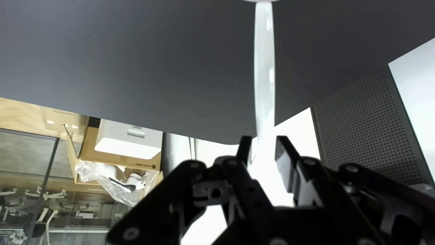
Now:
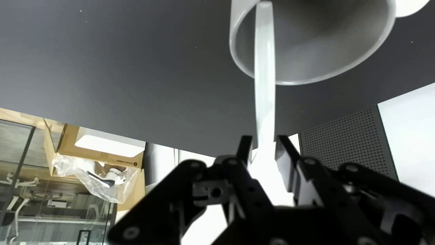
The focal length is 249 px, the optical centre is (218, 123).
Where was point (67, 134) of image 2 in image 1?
[87, 141]
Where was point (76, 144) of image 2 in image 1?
[95, 148]
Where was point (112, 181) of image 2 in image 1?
[134, 186]
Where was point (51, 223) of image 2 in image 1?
[79, 233]
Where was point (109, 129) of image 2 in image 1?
[119, 117]
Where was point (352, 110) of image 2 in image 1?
[361, 75]
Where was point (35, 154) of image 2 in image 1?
[61, 166]
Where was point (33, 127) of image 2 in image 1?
[57, 138]
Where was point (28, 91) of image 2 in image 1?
[38, 78]
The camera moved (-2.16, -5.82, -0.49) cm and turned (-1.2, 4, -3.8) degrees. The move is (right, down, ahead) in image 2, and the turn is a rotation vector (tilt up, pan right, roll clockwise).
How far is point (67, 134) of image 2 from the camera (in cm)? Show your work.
Same point in image 1: (87, 141)
Lens distortion: small
Without the rotation = (87, 141) rotated by (1.2, -4, 3.8) degrees = (63, 127)
Shift in y = 127 - 134 = -7 px, too small to triangulate
Depth by eye ≈ 179.2 cm
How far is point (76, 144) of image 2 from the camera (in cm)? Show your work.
Same point in image 1: (95, 148)
Lens distortion: small
Without the rotation = (95, 148) rotated by (1.2, -4, 3.8) degrees = (72, 135)
Shift in y = 135 - 144 = -9 px, too small to triangulate
Depth by eye ≈ 156.4 cm
